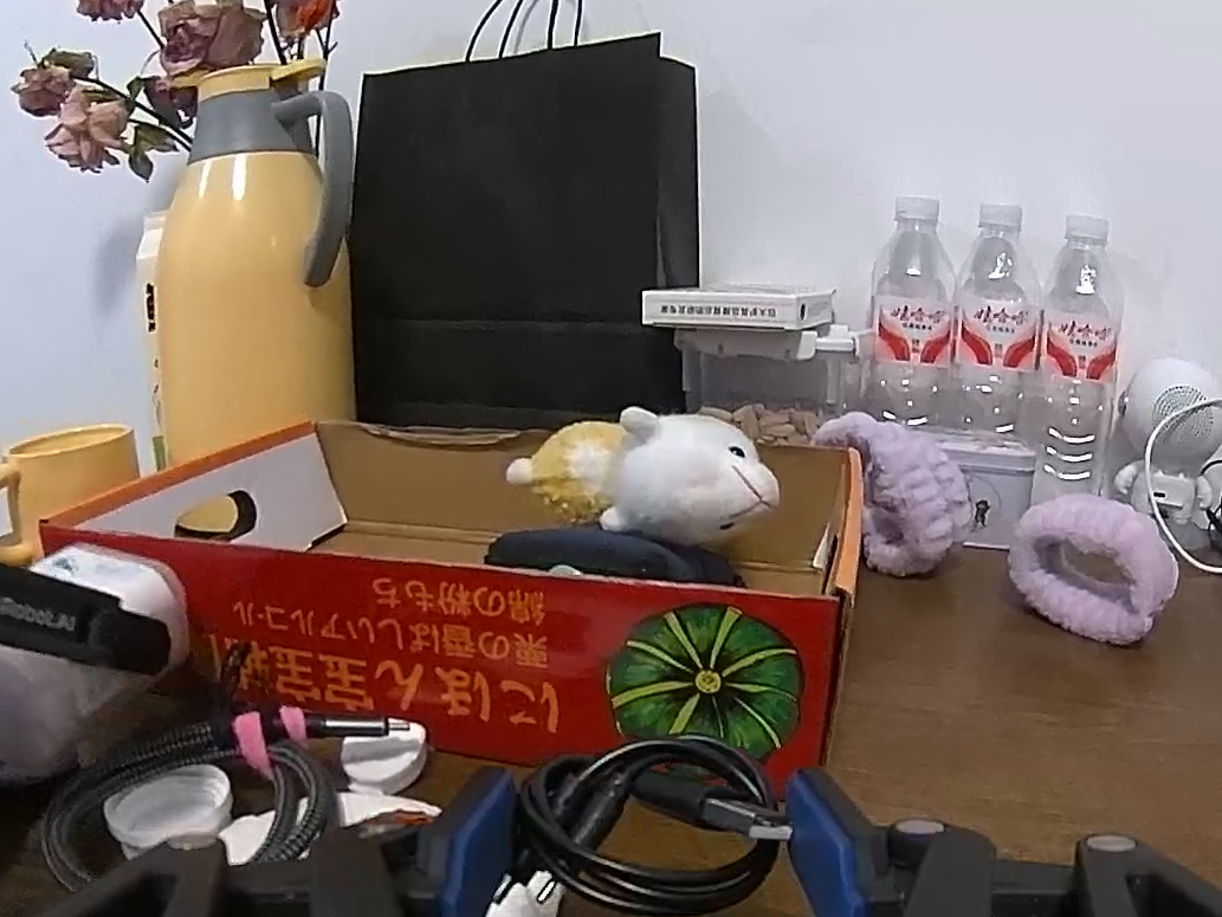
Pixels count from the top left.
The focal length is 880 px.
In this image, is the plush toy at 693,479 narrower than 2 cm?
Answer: no
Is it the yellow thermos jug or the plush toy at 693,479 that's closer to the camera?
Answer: The plush toy is nearer the lens.
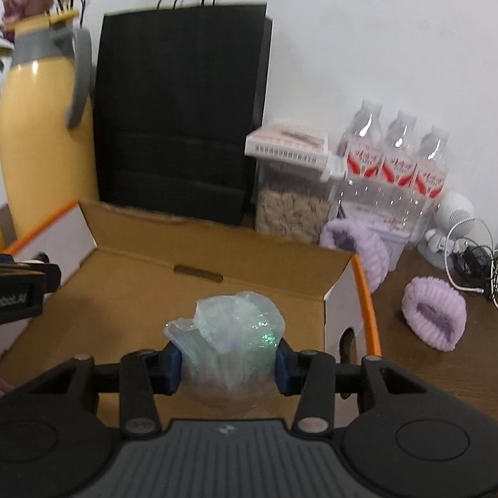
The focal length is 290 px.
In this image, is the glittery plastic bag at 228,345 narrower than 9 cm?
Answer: yes
